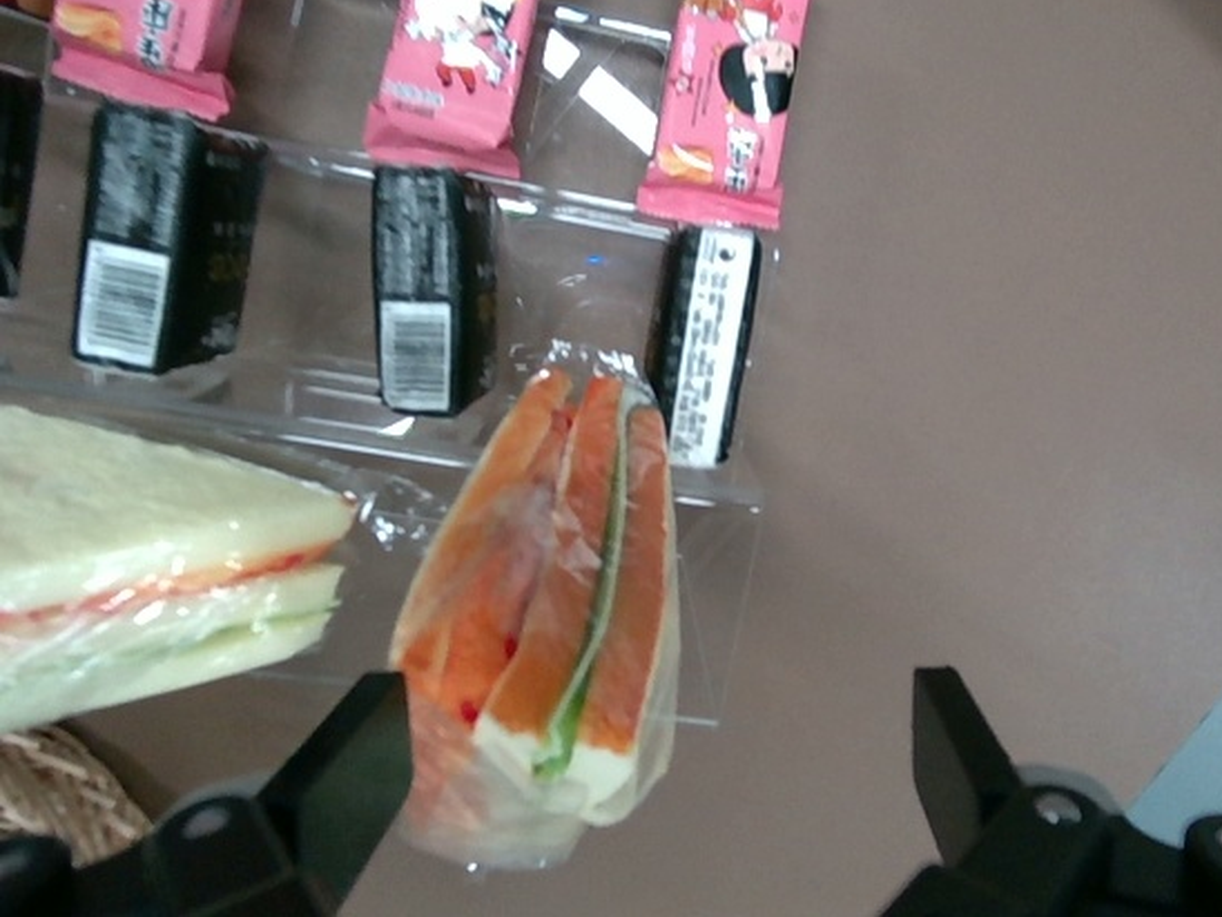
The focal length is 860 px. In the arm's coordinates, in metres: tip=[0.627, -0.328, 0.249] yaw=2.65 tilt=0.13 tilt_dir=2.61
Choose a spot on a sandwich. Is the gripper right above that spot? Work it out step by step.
Sandwich: at (558, 603)
Going straight down, the gripper lands at: (664, 640)
Gap right in the picture ~ -0.022 m
Gap up in the picture ~ 0.007 m
Picture right, in the arm's axes = (cos(yaw), sin(yaw)) = (cos(2.65), sin(2.65)) = (-0.882, 0.472)
Picture up, in the arm's axes = (-sin(yaw), cos(yaw)) = (-0.472, -0.882)
Move = gap right * picture right + gap up * picture up = -0.022 * (-0.882, 0.472) + 0.007 * (-0.472, -0.882) = (0.016, -0.017) m
Goal = tip + move = (0.627, -0.328) + (0.016, -0.017) = (0.643, -0.345) m
Distance to move = sqrt(0.016**2 + (-0.017)**2) = 0.023 m
Lined up (within 0.02 m)? 0.023 >= 0.02, so no
